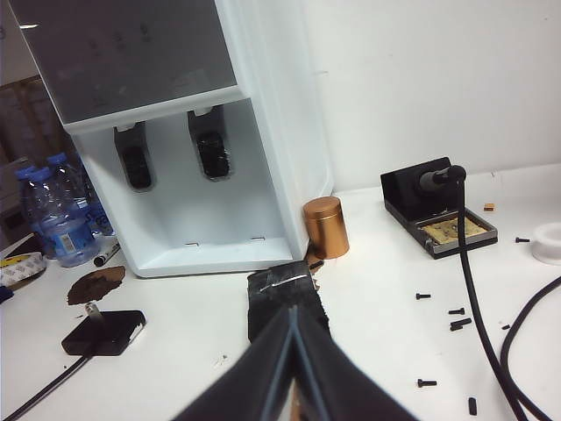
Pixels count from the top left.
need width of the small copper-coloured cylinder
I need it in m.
0.044
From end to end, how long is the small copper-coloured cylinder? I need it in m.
0.075
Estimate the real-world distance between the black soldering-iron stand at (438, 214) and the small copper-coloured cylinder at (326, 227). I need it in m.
0.141
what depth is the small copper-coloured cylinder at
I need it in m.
0.461
